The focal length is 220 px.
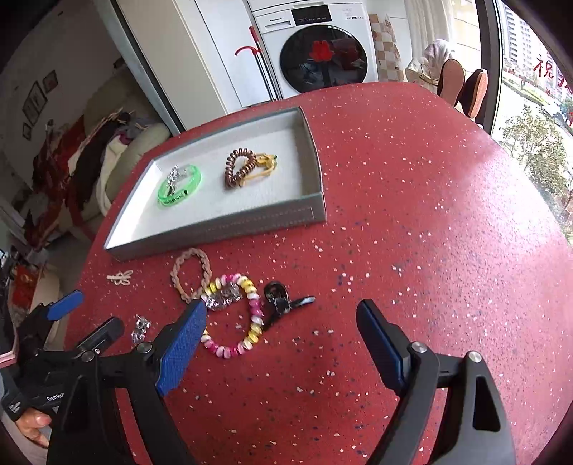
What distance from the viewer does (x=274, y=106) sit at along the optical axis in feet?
1.333

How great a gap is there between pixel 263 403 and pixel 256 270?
4.38 inches

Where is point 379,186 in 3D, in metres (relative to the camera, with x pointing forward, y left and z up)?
(0.205, -0.102, 0.059)

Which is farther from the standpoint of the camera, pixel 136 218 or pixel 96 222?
pixel 96 222

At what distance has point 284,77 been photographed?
0.989m

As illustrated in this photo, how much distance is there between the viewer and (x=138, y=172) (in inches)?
17.40

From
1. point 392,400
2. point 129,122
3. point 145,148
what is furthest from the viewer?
point 129,122

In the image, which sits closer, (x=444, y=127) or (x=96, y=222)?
(x=444, y=127)

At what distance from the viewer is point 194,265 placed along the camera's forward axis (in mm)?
214

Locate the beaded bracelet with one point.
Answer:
(236, 318)

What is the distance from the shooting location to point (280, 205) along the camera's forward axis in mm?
178

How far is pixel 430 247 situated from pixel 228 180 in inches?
9.02

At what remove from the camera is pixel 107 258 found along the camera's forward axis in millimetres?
282

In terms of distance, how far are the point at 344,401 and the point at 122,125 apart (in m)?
1.460

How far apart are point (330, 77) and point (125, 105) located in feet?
4.424

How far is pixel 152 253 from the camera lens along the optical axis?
238mm

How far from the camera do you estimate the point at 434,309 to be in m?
0.128

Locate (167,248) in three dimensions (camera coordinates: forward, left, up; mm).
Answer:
(228, 129, -5)
